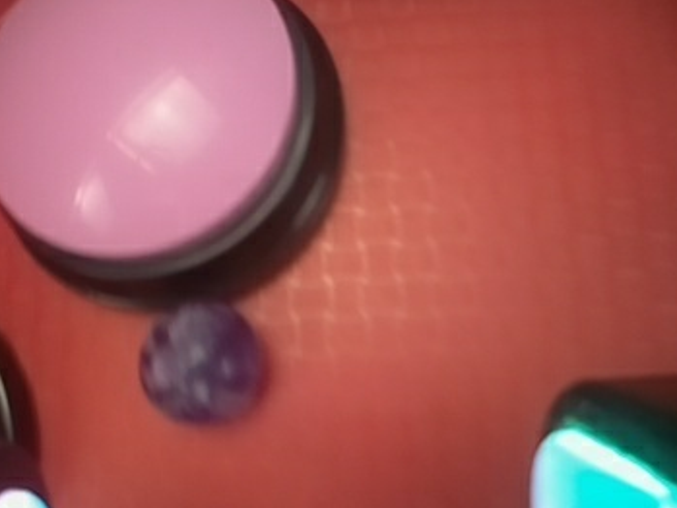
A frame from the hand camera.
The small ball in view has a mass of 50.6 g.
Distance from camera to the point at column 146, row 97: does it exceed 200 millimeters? Nope
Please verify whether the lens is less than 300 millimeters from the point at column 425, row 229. Yep
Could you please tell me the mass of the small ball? The small ball has a mass of 50.6 g.
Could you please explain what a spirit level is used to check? A spirit level is used to check whether a surface is perfectly horizontal or vertical.
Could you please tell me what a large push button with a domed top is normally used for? Pressing to trigger something
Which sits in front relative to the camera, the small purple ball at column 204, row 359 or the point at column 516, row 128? The small purple ball at column 204, row 359
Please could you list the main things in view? Pink-topped round object, small purple ball, shiny teal-and-black object, red surface
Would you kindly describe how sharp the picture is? Blurry and soft
